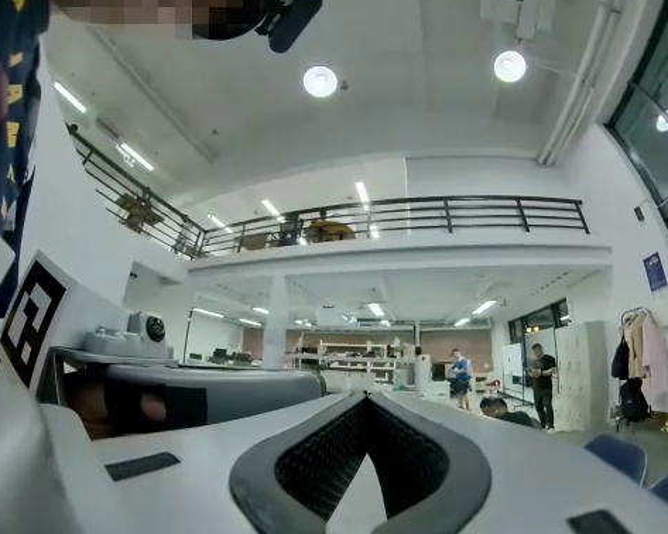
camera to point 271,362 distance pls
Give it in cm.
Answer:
285.5 cm
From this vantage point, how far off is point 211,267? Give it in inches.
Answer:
157.7 in
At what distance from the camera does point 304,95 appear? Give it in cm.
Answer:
376.0 cm
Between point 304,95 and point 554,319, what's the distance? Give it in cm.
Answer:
725.8 cm
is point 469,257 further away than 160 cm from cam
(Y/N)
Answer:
Y
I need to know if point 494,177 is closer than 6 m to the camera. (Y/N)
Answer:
Y
